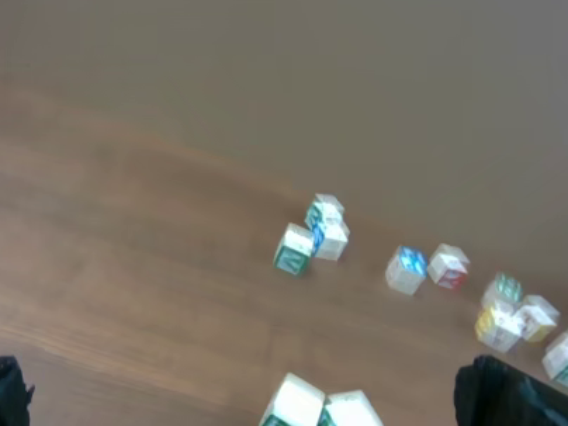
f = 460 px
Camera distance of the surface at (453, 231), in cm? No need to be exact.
About 67 centimeters.

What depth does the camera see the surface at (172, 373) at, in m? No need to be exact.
About 0.30 meters.

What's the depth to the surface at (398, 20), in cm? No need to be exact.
About 53 centimeters.

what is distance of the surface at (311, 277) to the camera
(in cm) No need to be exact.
About 47 centimeters.

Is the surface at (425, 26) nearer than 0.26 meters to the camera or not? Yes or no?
No.

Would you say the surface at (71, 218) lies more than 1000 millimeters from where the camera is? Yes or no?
No.

